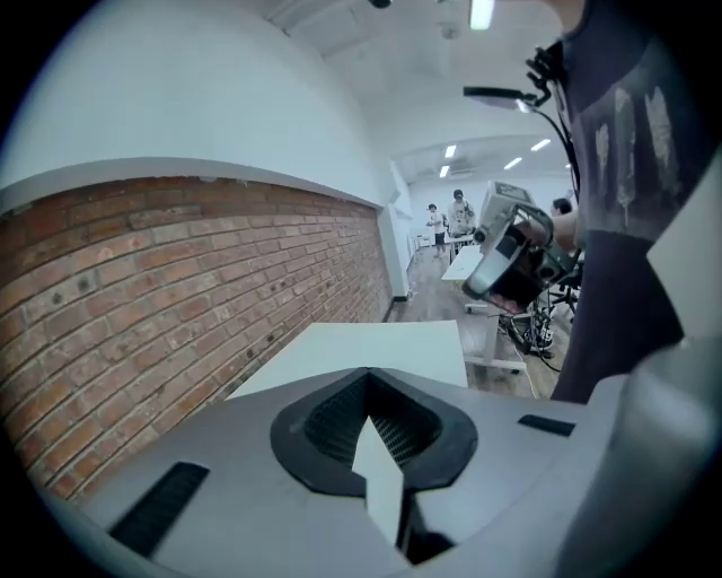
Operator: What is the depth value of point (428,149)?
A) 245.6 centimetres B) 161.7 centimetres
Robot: B
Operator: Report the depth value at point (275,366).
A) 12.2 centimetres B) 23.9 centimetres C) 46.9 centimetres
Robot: C
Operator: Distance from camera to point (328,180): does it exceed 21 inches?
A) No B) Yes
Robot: B
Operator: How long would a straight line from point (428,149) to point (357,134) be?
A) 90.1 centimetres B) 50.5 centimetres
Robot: A
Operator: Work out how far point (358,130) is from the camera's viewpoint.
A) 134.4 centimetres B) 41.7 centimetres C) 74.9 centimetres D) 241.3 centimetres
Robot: A
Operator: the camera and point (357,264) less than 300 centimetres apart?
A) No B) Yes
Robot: B
